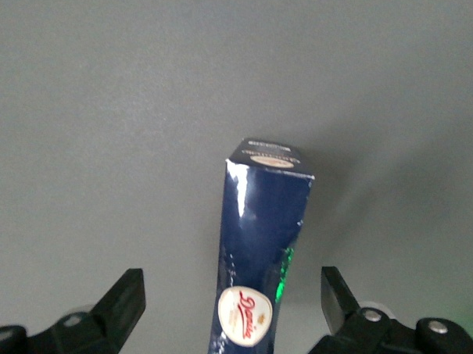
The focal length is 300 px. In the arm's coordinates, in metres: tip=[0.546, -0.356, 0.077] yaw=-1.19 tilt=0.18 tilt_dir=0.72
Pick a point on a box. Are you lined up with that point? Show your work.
Box: at (263, 253)
Going straight down, the gripper lands at: (229, 267)
Error right in the picture ~ 0.018 m
Error up in the picture ~ 0.015 m
Picture right, in the arm's axes = (cos(yaw), sin(yaw)) = (cos(-1.19), sin(-1.19)) = (0.372, -0.928)
Picture up, in the arm's axes = (-sin(yaw), cos(yaw)) = (0.928, 0.372)
Move = error right * picture right + error up * picture up = 0.018 * (0.372, -0.928) + 0.015 * (0.928, 0.372) = (0.021, -0.011) m
Target = tip + move = (0.546, -0.356) + (0.021, -0.011) = (0.567, -0.367) m
Distance to move = sqrt(0.021**2 + (-0.011)**2) = 0.024 m
Lined up (within 0.02 m)? 0.024 >= 0.02, so no
